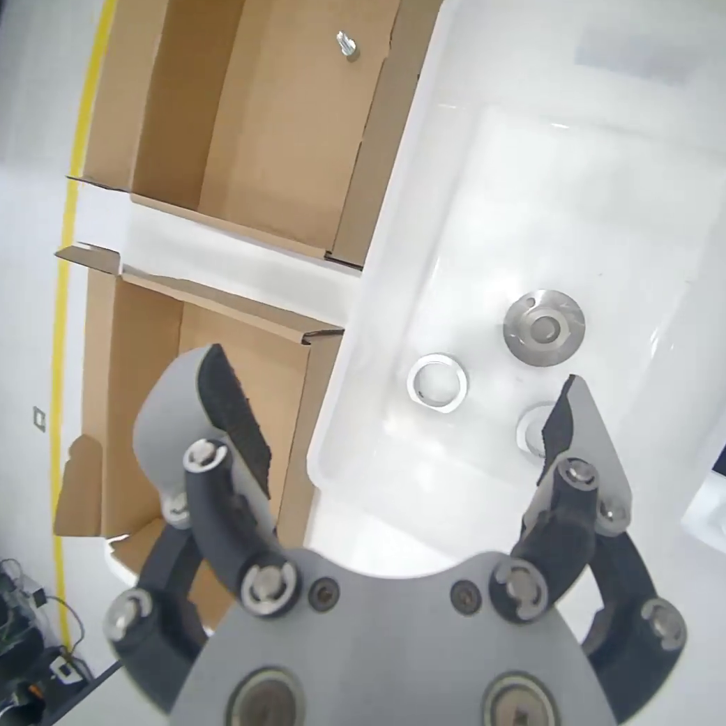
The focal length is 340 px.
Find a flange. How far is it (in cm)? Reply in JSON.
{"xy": [543, 328], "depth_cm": 22.9}
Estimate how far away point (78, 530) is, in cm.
37.0
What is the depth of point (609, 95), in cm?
21.6
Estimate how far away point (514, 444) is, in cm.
26.8
